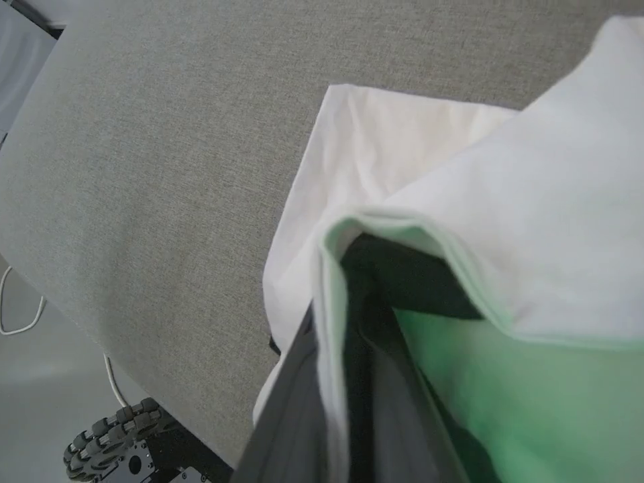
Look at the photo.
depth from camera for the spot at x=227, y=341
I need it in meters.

0.195 meters, roughly.

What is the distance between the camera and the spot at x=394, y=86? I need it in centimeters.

Somewhere near 17.8 centimeters.

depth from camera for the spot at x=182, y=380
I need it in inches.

I'd estimate 8.3 inches.

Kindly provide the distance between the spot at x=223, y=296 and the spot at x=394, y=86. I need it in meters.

I'd say 0.155 meters.

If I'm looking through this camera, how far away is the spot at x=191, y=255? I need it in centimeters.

21.7 centimeters, roughly.

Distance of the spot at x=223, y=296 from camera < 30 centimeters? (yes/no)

Yes

